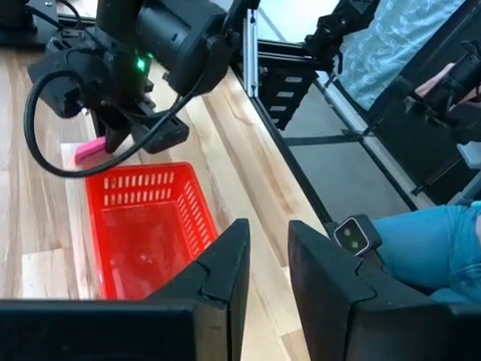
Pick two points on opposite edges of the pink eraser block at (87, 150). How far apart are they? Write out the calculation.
True size ≈ 3.8 cm
Opposite edges: (74, 156), (105, 143)
Size in pixels = √((105 - 74)² + (156 - 143)²) = 34 px
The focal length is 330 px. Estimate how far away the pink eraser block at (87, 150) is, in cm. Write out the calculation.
Depth = focal length × true size / size in pixels = 330 × 3.8 / 34 = 36.9 cm
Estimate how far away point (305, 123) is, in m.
2.244
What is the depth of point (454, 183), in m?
1.901
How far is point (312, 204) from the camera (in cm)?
48.8
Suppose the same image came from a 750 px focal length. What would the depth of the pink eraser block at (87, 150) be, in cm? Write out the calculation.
Depth = focal length × true size / size in pixels = 750 × 3.8 / 34 = 83.8 cm
